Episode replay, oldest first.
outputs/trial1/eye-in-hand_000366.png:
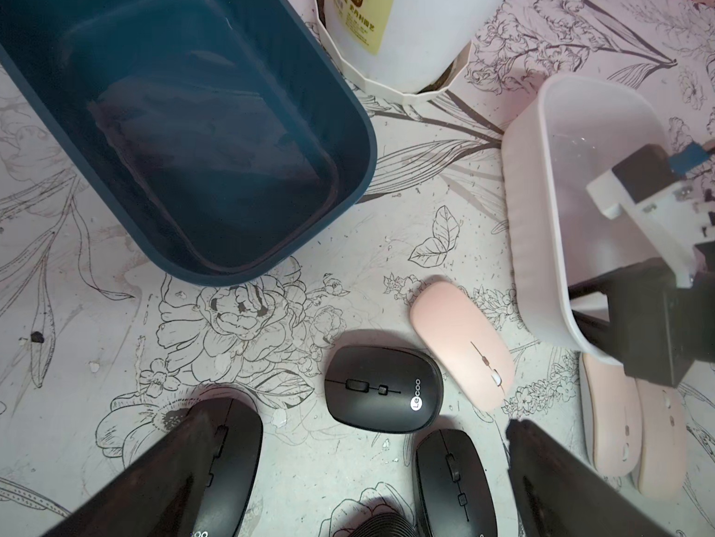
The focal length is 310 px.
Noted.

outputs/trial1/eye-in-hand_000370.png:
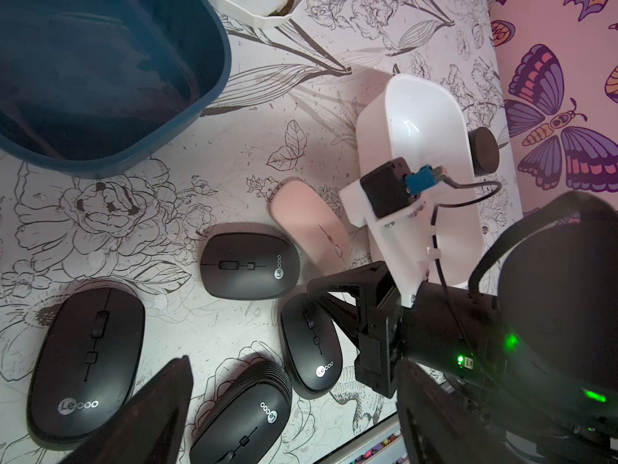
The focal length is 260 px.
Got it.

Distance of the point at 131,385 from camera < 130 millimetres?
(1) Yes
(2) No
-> 2
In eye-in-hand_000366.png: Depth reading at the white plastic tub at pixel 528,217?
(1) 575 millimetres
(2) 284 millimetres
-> 2
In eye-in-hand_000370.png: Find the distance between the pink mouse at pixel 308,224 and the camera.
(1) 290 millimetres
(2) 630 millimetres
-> 1
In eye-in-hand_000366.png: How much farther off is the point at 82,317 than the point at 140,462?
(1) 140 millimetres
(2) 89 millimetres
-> 1
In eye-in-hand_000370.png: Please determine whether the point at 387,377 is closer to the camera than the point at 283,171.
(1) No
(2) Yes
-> 2
